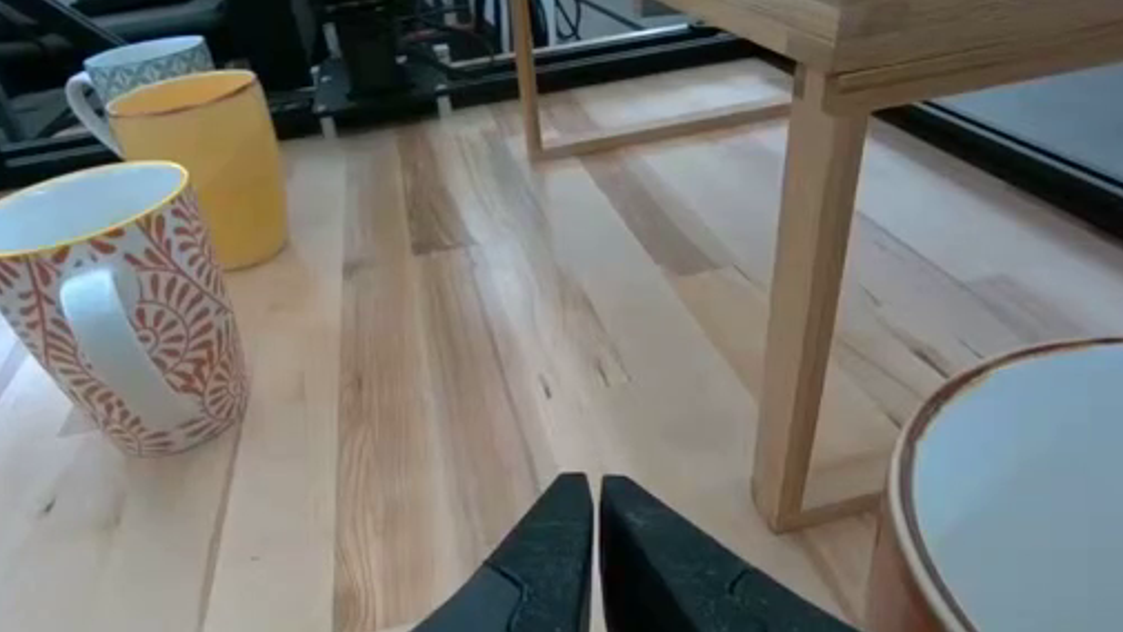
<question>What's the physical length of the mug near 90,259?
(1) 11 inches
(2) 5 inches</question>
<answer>2</answer>
